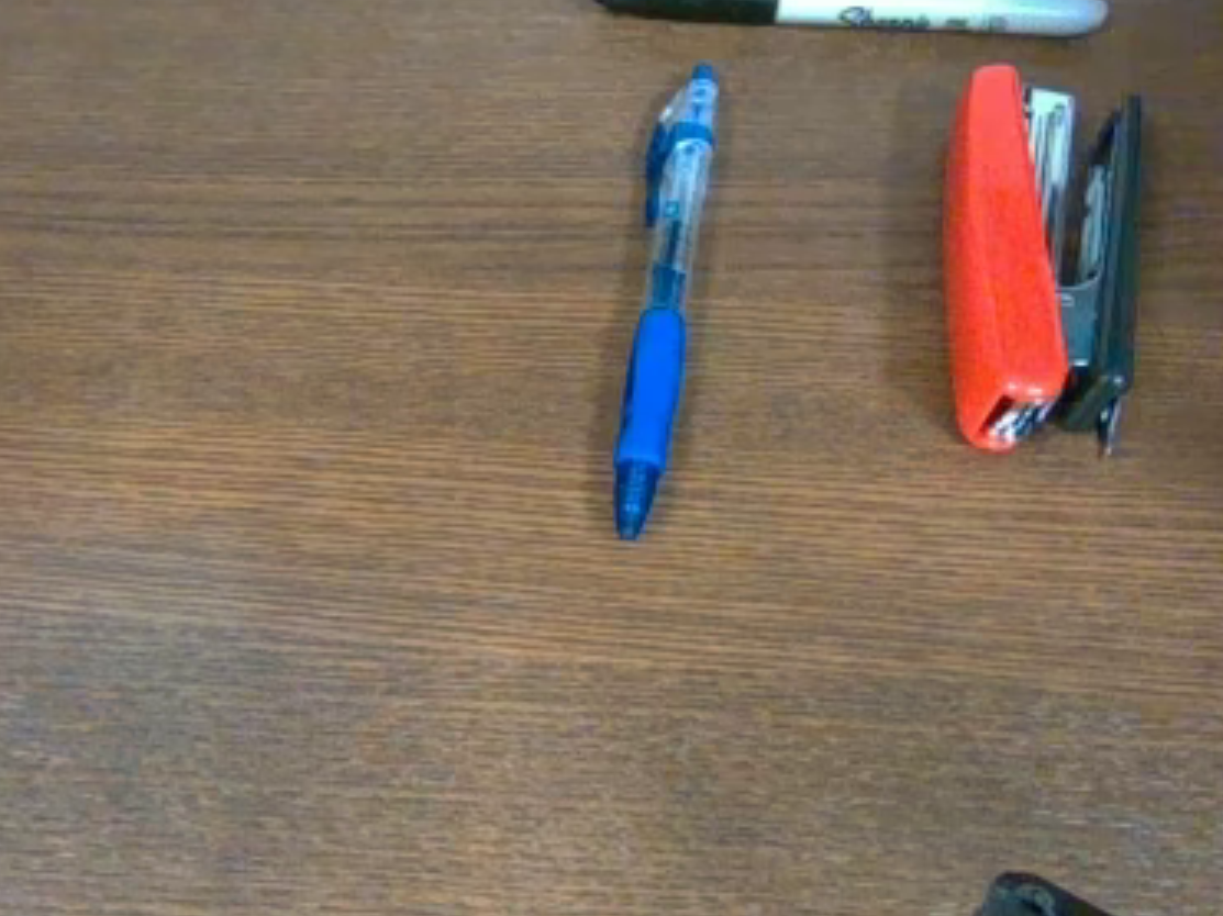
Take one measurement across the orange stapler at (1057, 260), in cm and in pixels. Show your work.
Physical size ≈ 4.0 cm
Endpoints: (946, 256), (1134, 263)
Size in pixels = √((1134 − 946)² + (263 − 256)²) = 188 px
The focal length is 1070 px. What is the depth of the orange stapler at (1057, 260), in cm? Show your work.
Depth = focal length × physical size / size in pixels = 1070 × 4.0 / 188 = 22.8 cm
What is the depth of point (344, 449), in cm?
24.3
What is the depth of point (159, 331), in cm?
26.2
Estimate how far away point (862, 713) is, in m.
0.208
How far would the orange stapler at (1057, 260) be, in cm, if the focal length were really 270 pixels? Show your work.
Depth = focal length × physical size / size in pixels = 270 × 4.0 / 188 = 5.7 cm
